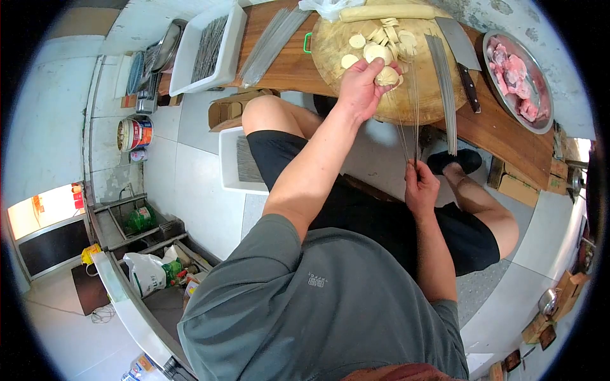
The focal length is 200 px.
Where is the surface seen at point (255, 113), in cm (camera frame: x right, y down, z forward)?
(-10.8, -18.0, 39.7)

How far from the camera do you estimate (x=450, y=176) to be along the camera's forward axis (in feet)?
1.792

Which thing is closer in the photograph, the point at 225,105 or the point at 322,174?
the point at 322,174

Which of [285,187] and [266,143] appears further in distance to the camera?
[266,143]

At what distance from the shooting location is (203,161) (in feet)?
3.789

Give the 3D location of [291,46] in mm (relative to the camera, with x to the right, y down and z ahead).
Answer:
(-45, -488, 505)

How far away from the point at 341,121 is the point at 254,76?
441 millimetres

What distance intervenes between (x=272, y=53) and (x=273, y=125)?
348 mm

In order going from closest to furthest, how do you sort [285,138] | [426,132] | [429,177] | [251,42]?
[429,177], [285,138], [251,42], [426,132]

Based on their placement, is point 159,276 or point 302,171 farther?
point 159,276

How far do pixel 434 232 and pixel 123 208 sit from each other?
96.97 inches

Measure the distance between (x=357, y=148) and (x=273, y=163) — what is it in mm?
469

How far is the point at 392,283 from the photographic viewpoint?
0.862 feet

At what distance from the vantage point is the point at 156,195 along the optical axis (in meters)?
1.547

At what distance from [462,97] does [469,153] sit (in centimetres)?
42.6

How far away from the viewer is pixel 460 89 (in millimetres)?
305

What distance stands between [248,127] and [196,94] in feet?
3.412

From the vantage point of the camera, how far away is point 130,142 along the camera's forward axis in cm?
111.6

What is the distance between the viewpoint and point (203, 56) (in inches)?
22.52

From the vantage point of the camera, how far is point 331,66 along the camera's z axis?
0.417 meters

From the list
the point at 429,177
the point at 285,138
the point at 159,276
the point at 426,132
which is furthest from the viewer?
the point at 159,276

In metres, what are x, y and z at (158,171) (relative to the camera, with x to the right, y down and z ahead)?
(-1.361, -0.213, 1.431)

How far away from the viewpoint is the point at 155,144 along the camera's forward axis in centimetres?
136.8
